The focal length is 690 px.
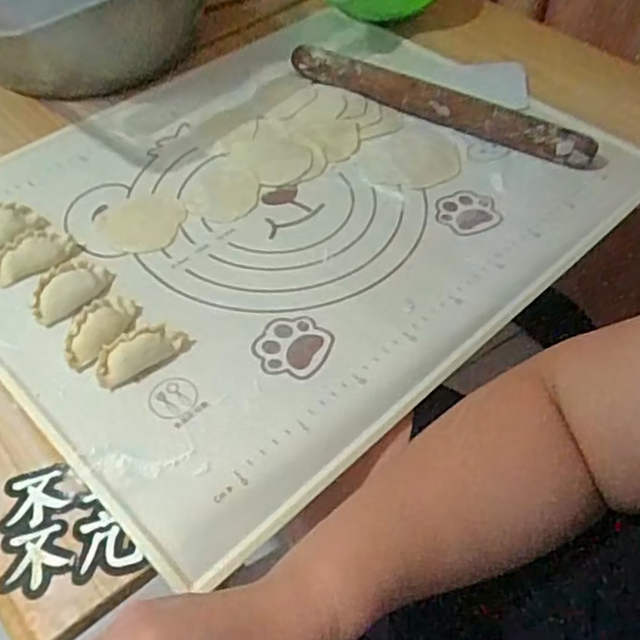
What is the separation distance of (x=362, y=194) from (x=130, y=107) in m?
0.238

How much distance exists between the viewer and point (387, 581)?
32.4cm

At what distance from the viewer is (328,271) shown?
487 millimetres

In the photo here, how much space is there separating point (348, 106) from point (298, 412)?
319 mm

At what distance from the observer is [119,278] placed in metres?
0.481

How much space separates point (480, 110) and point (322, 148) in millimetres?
138

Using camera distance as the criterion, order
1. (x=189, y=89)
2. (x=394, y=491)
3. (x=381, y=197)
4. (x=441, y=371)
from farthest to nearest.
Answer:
(x=189, y=89) > (x=381, y=197) > (x=441, y=371) > (x=394, y=491)

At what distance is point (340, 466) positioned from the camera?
0.396m

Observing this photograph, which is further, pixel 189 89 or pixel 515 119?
pixel 189 89

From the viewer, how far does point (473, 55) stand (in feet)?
2.477

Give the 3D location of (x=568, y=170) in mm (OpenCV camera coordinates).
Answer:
(204, -123, 561)

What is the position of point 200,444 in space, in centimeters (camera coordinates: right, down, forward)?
(-6.9, 7.2, 39.5)

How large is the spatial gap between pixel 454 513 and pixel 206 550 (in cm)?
13.1

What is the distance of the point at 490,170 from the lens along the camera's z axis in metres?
0.567

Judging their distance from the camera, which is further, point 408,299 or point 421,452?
point 408,299

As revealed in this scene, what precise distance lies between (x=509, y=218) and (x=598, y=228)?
6.6 centimetres

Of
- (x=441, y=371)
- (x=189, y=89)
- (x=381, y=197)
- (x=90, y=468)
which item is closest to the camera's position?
(x=90, y=468)

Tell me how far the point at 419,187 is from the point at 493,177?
6.5 cm

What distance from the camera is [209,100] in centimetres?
62.3

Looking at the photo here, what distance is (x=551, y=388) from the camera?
1.216ft

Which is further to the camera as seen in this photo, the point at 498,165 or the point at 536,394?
the point at 498,165

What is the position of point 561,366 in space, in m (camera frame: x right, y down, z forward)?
(0.134, 0.026, 0.379)

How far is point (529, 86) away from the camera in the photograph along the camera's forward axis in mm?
623
